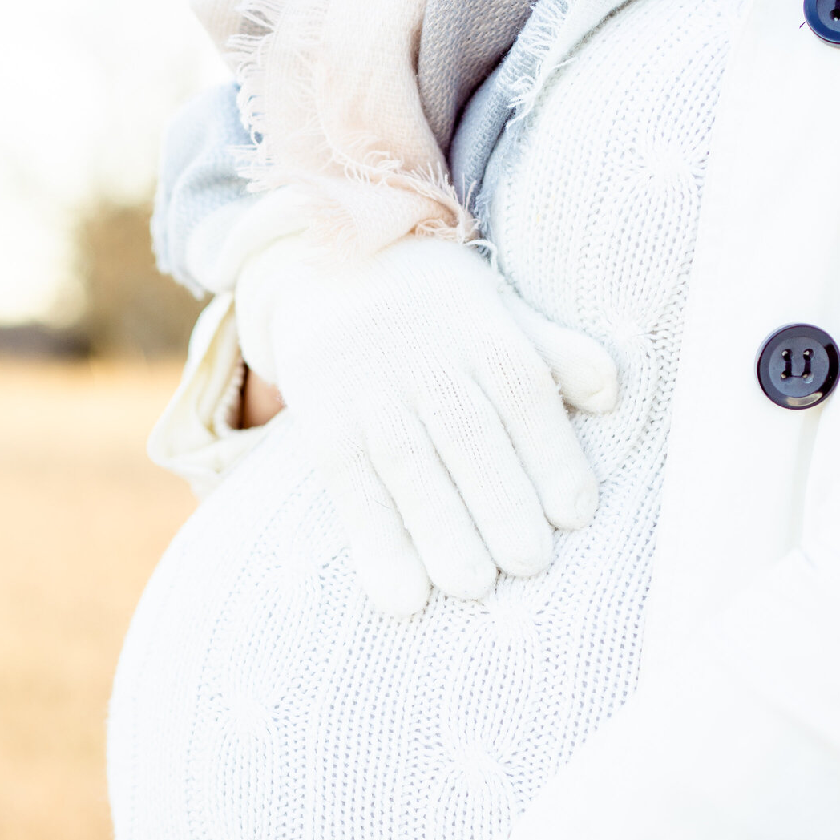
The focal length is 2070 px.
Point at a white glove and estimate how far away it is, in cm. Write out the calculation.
Position in the image: (429, 407)
Endpoints: (287, 238), (548, 561)
Size in pixels = √((548 − 287)² + (561 − 238)²) = 415 px
Physical size ≈ 14.5 cm
Distance = focal length × physical size ÷ size in pixels = 2070 × 14.5 ÷ 415 = 72.3 cm
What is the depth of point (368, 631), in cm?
73.1
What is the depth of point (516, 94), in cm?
72.4
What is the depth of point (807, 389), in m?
0.653
